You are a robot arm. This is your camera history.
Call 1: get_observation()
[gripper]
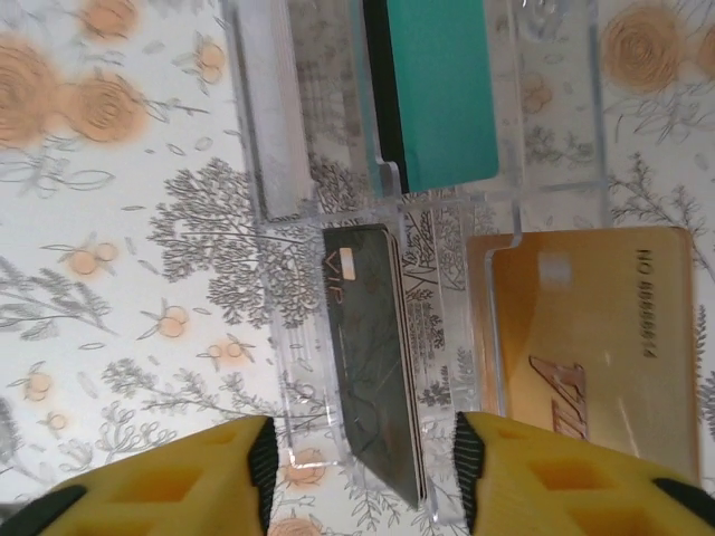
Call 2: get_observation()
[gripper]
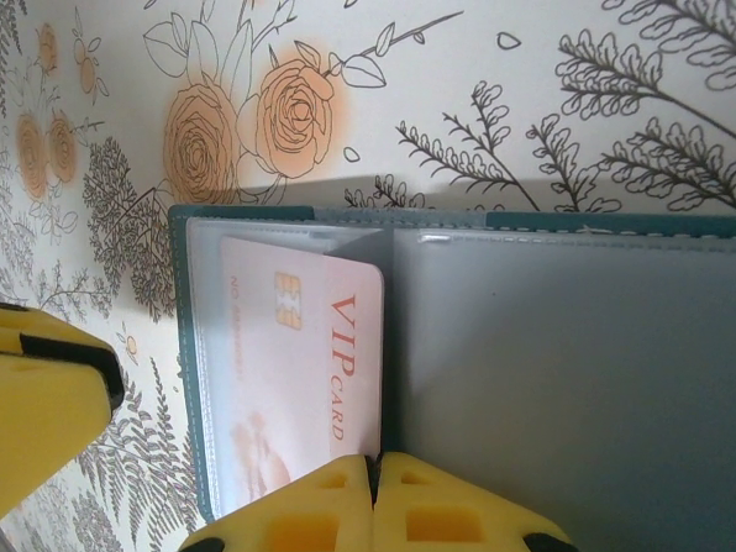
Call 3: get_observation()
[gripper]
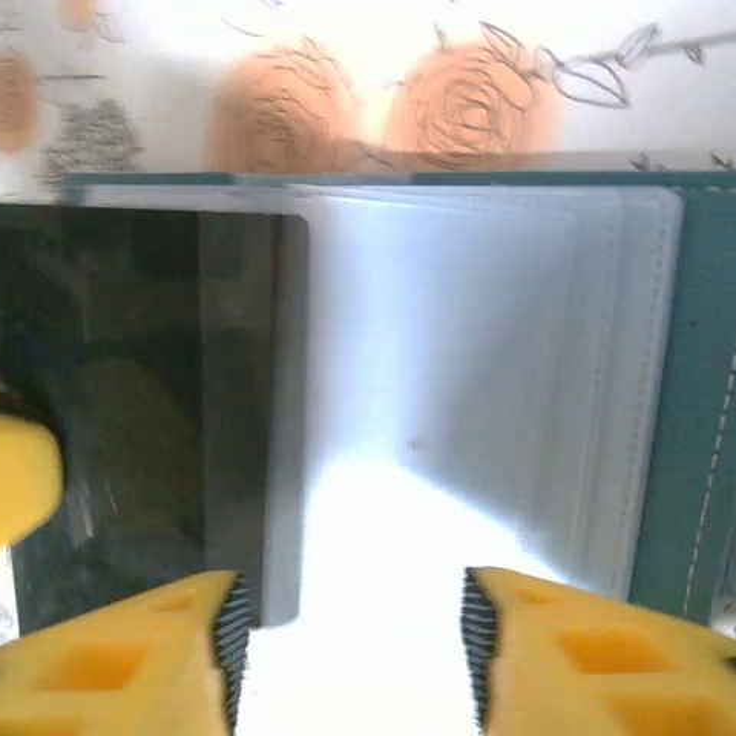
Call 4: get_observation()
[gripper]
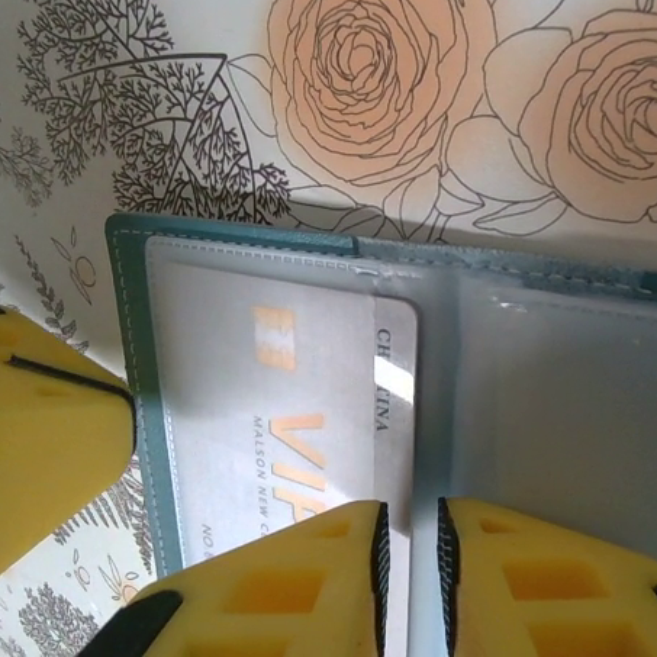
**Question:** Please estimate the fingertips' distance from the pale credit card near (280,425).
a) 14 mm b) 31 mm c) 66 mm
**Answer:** b

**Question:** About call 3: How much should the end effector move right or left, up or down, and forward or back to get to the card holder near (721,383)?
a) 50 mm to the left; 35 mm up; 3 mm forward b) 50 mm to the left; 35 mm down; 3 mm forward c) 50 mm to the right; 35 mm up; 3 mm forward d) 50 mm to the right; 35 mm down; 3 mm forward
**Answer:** c

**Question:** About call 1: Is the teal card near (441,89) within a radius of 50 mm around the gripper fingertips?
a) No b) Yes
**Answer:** a

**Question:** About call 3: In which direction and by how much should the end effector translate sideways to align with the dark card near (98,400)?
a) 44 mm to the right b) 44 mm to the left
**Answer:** b

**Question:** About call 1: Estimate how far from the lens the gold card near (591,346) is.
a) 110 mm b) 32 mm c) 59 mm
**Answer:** a

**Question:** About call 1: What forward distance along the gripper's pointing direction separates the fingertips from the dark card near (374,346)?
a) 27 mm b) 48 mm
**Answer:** b

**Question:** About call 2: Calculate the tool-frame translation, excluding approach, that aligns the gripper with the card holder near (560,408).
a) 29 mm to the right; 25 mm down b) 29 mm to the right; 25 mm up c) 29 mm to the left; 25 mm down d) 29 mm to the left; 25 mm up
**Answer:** b

